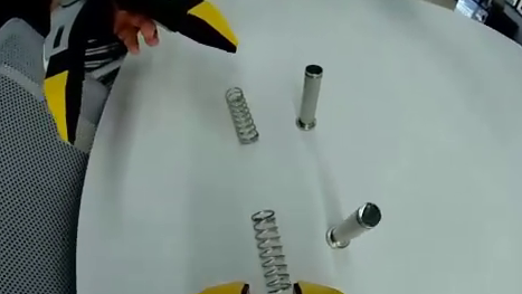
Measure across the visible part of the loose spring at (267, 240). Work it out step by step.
Actual span: about 5.5 cm
Edges: (261, 211), (280, 292)
Span in the image = sqrt((280 - 261)^2 + (292 - 211)^2) = 83 px
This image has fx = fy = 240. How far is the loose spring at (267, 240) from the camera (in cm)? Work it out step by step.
Distance = focal length * actual span / span in the image = 240 * 5.5 / 83 = 15.9 cm
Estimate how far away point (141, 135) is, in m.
0.193
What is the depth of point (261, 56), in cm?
22.9
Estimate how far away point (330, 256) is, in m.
0.144
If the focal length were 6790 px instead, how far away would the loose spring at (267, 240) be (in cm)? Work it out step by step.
Distance = focal length * actual span / span in the image = 6790 * 5.5 / 83 = 449.9 cm
